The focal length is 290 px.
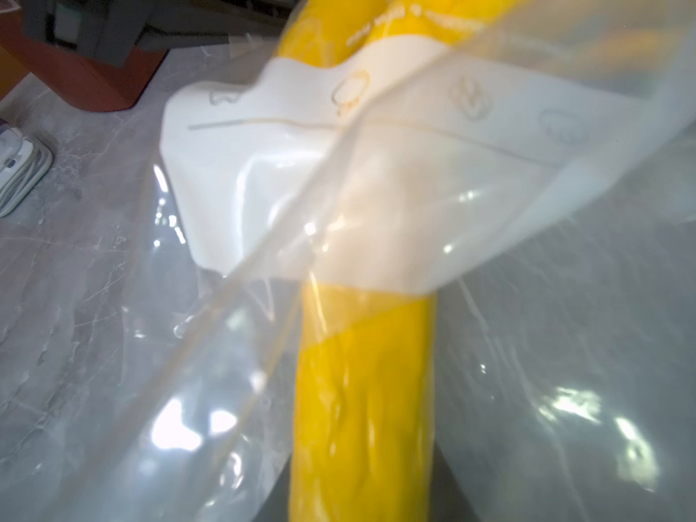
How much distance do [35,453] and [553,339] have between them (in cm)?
24.5

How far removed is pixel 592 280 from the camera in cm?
10.4

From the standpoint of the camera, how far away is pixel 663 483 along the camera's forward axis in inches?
3.27

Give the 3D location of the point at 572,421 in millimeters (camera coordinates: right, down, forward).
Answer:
(75, 50, 94)

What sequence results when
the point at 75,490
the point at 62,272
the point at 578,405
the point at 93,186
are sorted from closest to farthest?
the point at 578,405, the point at 75,490, the point at 62,272, the point at 93,186

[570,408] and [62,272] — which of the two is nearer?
[570,408]

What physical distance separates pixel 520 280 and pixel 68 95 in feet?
1.128

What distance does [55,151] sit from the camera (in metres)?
0.249

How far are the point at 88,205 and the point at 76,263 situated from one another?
0.137 ft

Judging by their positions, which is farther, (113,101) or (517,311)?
(113,101)

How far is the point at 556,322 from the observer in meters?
0.104

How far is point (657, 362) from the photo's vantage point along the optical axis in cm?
9.2

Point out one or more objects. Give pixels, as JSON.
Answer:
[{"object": "banana", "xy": [360, 407]}]

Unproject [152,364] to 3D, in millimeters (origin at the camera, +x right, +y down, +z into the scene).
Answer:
(-97, 48, 153)

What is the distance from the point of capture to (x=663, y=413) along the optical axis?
0.287 feet

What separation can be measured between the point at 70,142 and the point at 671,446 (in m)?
0.388

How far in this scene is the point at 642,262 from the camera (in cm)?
10.1

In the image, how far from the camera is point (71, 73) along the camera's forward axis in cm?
22.2
